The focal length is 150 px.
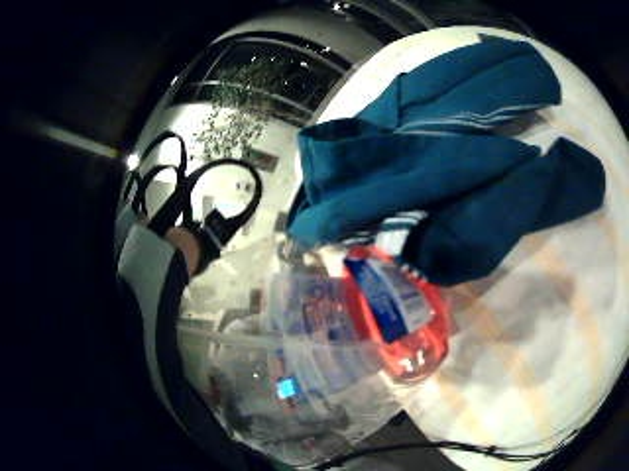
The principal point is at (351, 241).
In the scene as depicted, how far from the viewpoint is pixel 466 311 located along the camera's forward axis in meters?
0.088
